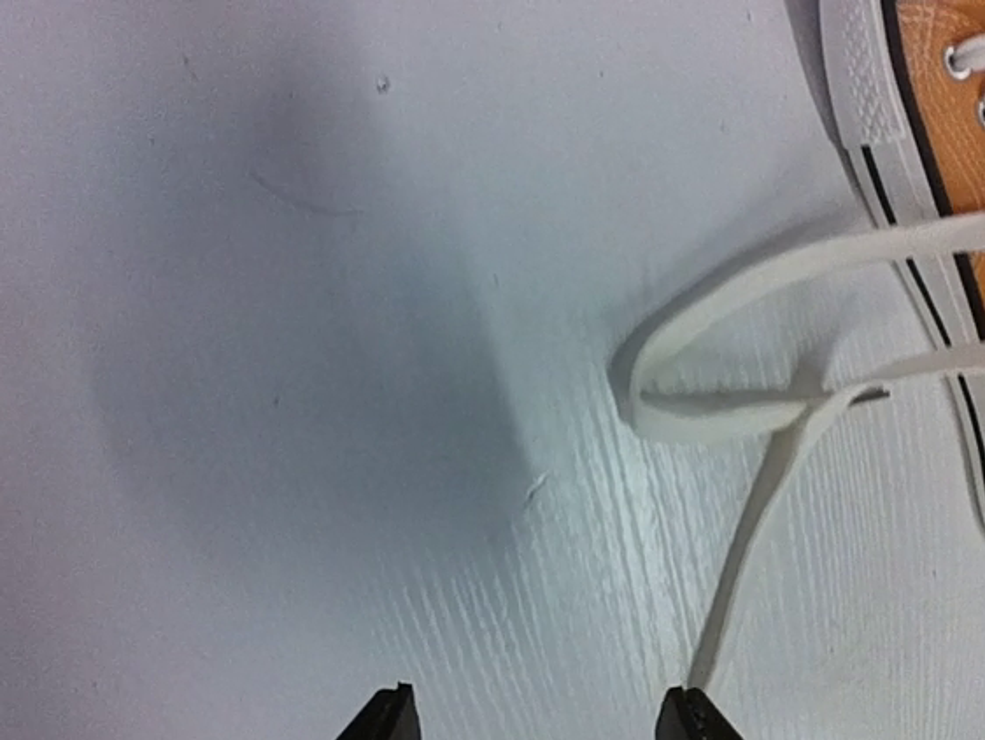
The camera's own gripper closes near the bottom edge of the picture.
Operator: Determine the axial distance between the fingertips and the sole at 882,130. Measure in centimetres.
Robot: The along-axis distance from the fingertips to the sole at 882,130 works out to 9.3 centimetres.
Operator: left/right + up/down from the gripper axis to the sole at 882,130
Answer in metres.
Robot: To center the sole at 882,130 on the tool axis, the gripper moves 0.092 metres to the right and 0.099 metres up.
